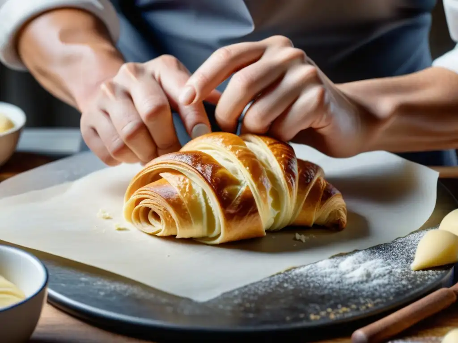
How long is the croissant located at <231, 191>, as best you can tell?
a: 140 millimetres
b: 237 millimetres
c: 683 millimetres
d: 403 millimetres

a: 140 millimetres

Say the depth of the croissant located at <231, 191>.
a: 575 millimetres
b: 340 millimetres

a: 575 millimetres

